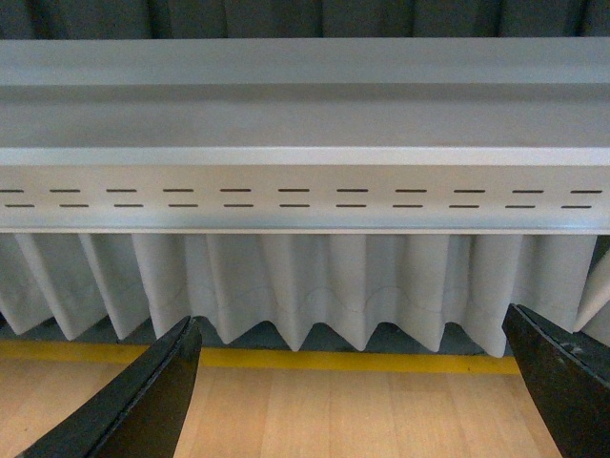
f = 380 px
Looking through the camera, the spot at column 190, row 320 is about 3.9 inches away.
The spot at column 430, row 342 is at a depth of 30.3 inches.
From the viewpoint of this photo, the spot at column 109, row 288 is 30.1 inches away.
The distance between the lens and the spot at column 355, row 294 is 29.2 inches.
